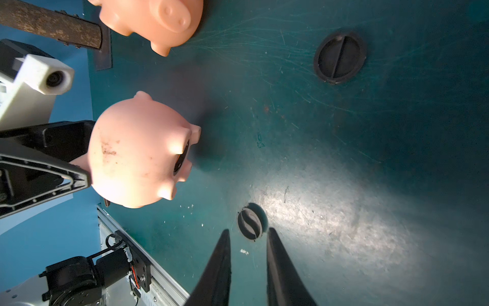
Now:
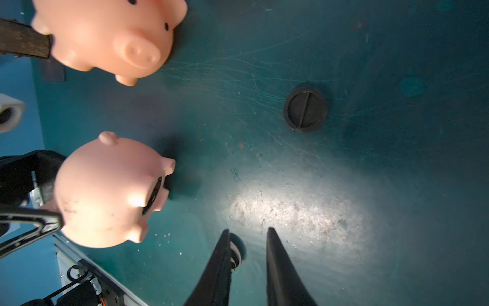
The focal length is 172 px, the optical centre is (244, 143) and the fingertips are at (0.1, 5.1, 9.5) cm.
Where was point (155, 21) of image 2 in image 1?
out of view
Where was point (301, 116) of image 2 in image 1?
[334, 65]
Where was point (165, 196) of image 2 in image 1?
[188, 168]
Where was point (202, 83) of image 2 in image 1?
[229, 49]
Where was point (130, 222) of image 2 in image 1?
[165, 172]
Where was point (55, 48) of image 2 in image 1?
[102, 12]
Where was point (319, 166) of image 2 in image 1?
[355, 122]
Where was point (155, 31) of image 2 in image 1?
out of view
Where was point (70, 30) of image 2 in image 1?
out of view
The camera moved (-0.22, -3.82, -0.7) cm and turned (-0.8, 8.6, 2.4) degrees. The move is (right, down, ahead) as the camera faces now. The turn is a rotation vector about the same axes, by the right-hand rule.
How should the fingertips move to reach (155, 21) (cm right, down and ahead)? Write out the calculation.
Match in image 1: out of view, so can't triangulate
Estimated depth ≈ 16.7 cm
Right of the camera ≈ -8.7 cm
Down from the camera ≈ -11.0 cm
From the fingertips = (right, down, depth) − fingertips = (-8.7, -11.0, 16.7) − (0.1, 5.1, 9.5) = (-8.8, -16.1, 7.2) cm
Between the fingers? no
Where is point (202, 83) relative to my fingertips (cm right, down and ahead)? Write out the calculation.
Match in image 1: (229, 49)
Lens distortion: small
Corrected for the turn = (229, 49) rotated by (0.8, -8.6, -2.4) degrees = (198, 45)
Disparity in y = 45 − 83 = -38 px
Pixels from centre = 45 − 143 = -98 px
Depth = (focal length × move down − pixels from centre × move ahead) / disparity = (172 × (-3.82) − (-98) × (-0.7)) / (-38) = (-657.04 − 68.6) / (-38) = -725.64 / (-38) = 19.1 cm
Right of the camera ≈ -4.6 cm
Down from the camera ≈ -6.2 cm
From the fingertips = (right, down, depth) − fingertips = (-4.6, -6.2, 19.1) − (0.1, 5.1, 9.5) = (-4.7, -11.3, 9.6) cm
Between the fingers? no
